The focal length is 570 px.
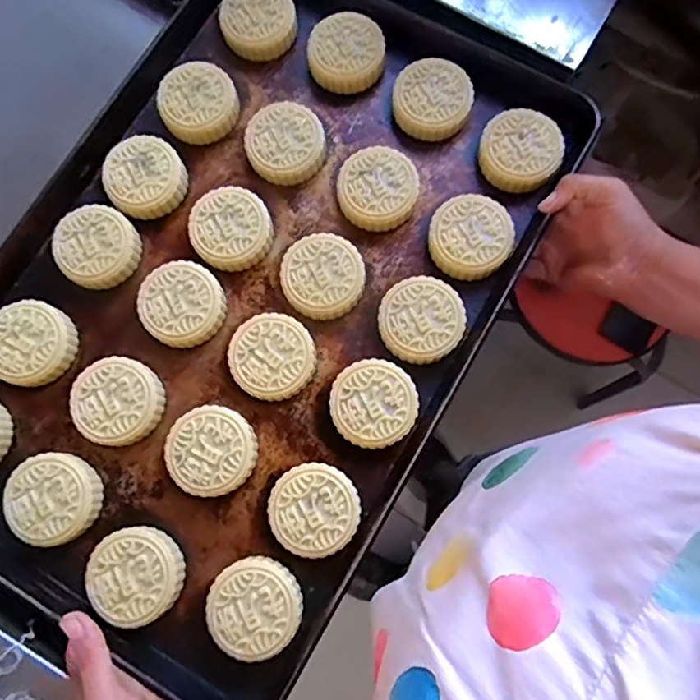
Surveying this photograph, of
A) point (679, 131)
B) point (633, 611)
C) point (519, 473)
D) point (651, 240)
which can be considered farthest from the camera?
point (679, 131)

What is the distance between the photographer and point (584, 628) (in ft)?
0.755

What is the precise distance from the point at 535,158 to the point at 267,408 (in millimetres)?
318

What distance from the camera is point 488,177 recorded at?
0.512 meters

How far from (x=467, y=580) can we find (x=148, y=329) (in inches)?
13.07

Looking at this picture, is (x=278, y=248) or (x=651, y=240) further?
(x=278, y=248)

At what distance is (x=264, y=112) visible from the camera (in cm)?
51.6

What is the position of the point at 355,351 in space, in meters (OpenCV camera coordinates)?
(0.005, 0.001, 0.496)

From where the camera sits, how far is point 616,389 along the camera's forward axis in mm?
1316

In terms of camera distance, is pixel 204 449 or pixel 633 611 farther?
pixel 204 449

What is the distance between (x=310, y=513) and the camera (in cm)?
44.0

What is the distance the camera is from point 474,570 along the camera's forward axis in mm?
284

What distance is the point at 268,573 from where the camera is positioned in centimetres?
43.6

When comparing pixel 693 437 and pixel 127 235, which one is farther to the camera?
pixel 127 235

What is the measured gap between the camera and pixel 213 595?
1.419 ft

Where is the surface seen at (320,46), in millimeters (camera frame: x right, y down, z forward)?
(-27, -280, 524)

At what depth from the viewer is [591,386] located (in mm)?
1340

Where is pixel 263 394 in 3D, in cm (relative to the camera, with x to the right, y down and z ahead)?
(-7.1, 3.7, 46.8)

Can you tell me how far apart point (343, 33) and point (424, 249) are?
8.52 inches

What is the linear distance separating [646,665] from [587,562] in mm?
49

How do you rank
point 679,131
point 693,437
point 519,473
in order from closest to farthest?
1. point 693,437
2. point 519,473
3. point 679,131

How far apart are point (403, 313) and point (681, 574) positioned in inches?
11.52

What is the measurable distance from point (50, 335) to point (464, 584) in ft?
1.276
